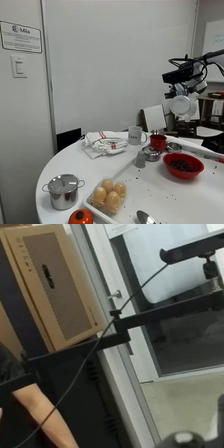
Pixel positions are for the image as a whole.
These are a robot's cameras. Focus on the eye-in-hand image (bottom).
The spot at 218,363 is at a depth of 145.2 in.
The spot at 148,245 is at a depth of 126.2 in.
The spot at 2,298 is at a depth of 74.9 in.
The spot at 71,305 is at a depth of 79.7 in.
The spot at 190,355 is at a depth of 149.8 in.
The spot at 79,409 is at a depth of 82.7 in.
